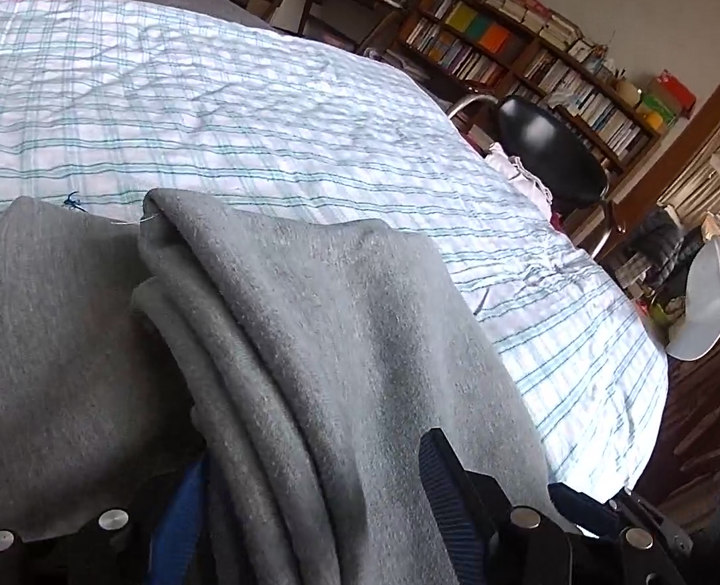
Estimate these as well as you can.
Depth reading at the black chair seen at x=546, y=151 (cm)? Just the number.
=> 116.1
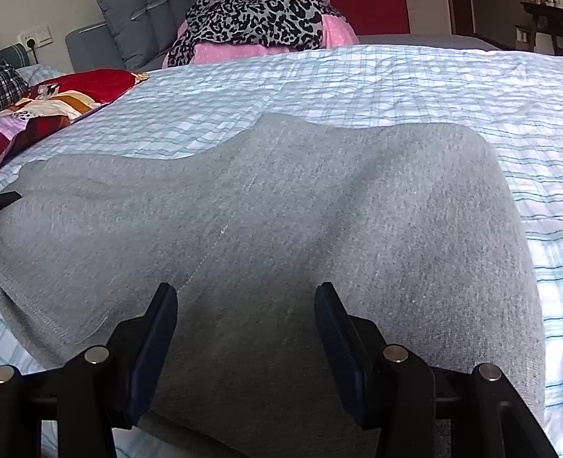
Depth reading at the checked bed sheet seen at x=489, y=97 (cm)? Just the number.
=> 40.6
